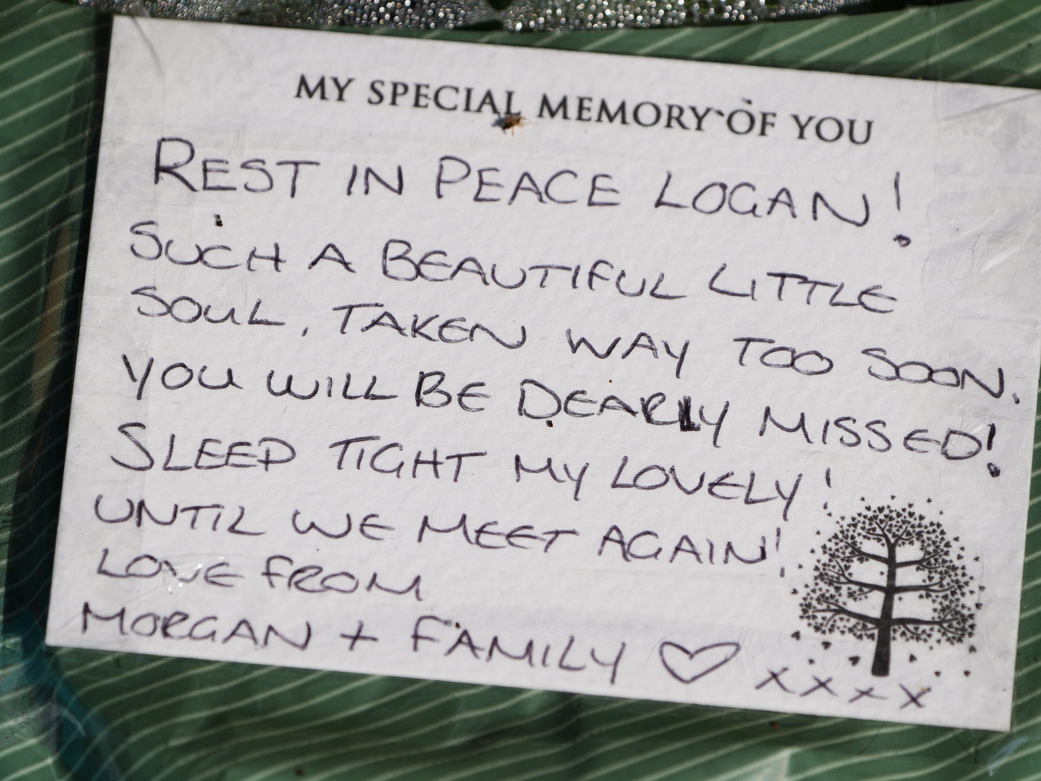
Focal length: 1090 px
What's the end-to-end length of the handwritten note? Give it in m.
0.10 metres
